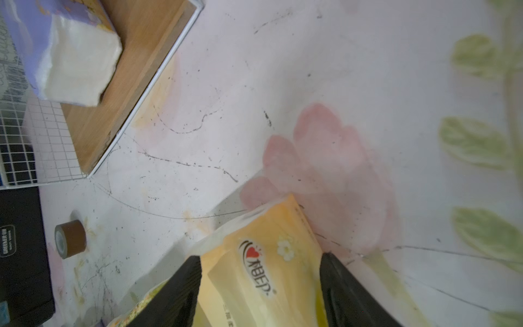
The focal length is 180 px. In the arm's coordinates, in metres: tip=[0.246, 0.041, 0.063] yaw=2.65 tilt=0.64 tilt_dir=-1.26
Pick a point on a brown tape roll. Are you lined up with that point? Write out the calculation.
Brown tape roll: pixel (69, 232)
Spot straight below the gripper: (260, 264)
Offset right in the picture ≈ -0.389 m
Offset up in the picture ≈ -0.074 m, ignoring height (the point only appears above the landing spot because of the viewpoint)
Picture right, in the arm's axes = (cos(yaw), sin(yaw)) = (cos(2.65), sin(2.65)) = (-0.882, 0.472)
Picture up, in the arm's axes = (-sin(yaw), cos(yaw)) = (-0.472, -0.882)
Move = offset right × picture right + offset up × picture up = -0.389 × (-0.882, 0.472) + (-0.074) × (-0.472, -0.882) = (0.378, -0.118) m
Goal = tip + move = (0.246, 0.041) + (0.378, -0.118) = (0.624, -0.077) m
Length of the move = √(0.378² + (-0.118)²) = 0.396 m
Lined up (within 0.02 m)? 0.396 ≥ 0.02, so no
